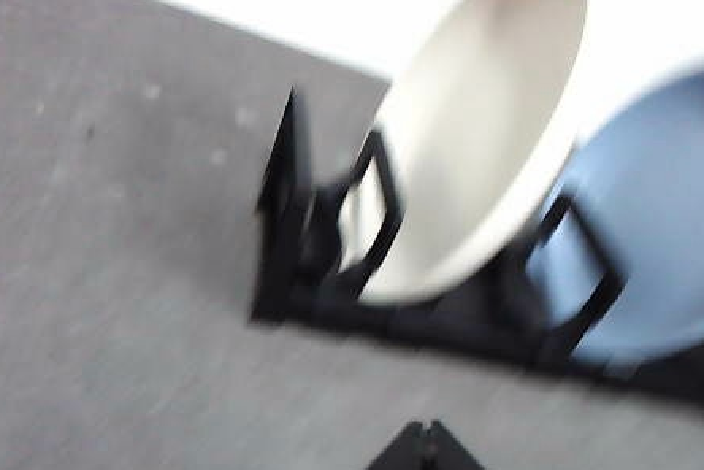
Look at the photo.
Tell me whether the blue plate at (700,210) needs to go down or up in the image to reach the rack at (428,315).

down

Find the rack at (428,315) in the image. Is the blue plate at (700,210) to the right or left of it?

right

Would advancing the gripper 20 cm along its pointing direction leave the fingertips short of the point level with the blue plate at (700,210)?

Yes.

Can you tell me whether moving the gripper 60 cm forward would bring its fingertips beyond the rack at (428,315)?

Yes.

